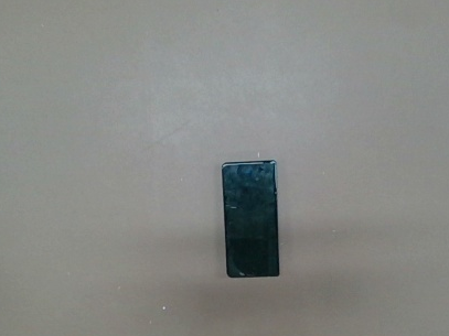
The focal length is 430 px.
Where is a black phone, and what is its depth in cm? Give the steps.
Pixel: (249, 182)
Endpoints: (249, 162), (252, 276)
Span in the image = √((252 - 249)² + (276 - 162)²) = 114 px
True span ≈ 15.6 cm
Depth = focal length · true span / span in the image = 430 · 15.6 / 114 = 58.8 cm
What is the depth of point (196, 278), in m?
0.596
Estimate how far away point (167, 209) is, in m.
0.584
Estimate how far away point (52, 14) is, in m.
0.552
